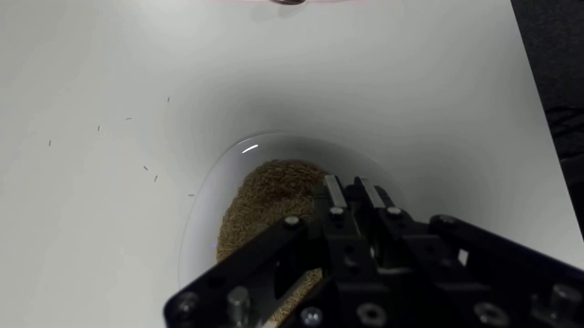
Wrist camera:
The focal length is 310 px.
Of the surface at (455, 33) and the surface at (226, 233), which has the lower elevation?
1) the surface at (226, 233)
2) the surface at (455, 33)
2
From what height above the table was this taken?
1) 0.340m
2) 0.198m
1
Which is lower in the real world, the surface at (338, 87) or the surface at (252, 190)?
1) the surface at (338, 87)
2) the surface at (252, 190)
1
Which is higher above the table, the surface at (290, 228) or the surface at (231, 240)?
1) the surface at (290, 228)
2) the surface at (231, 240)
1
